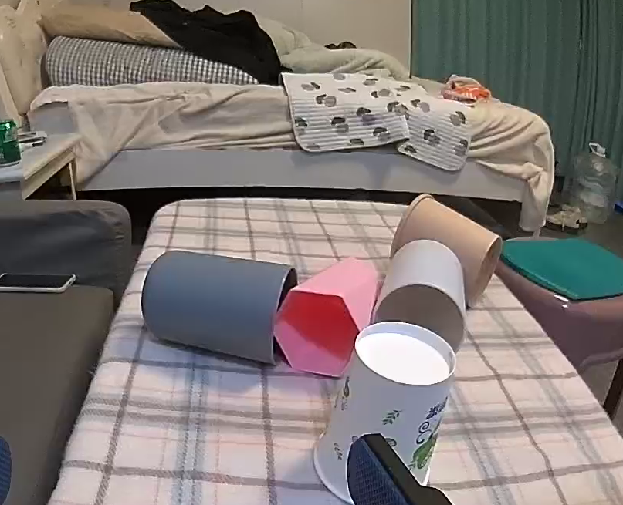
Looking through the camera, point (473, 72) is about 313.4 centimetres away.
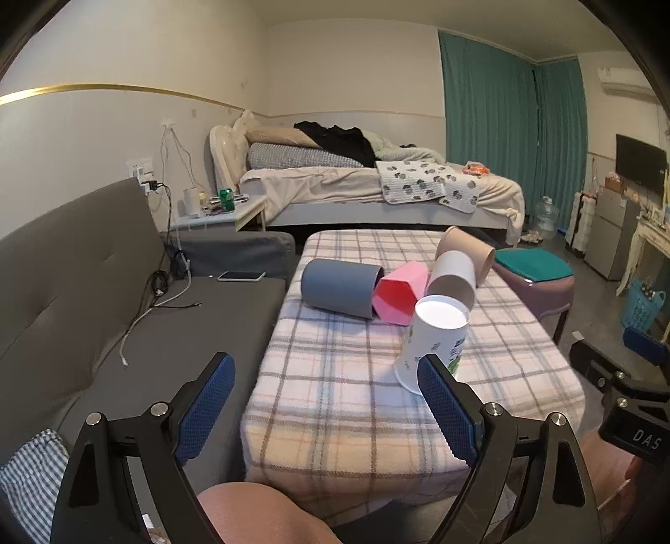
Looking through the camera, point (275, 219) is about 157.5 centimetres away.
